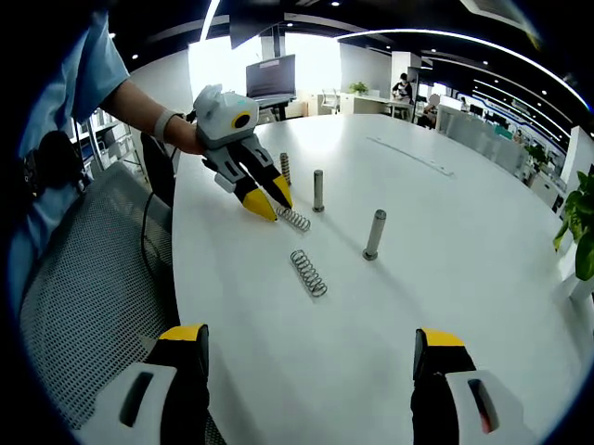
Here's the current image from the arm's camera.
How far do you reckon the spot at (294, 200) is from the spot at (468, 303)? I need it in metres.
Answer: 0.274 metres
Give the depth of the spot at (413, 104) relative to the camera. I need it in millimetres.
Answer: 2876 millimetres
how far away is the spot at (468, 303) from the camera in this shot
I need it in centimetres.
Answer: 15.3 centimetres
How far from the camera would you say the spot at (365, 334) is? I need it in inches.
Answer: 5.9 inches
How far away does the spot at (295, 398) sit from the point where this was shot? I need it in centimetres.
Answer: 11.2 centimetres
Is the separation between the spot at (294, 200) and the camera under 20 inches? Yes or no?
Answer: yes
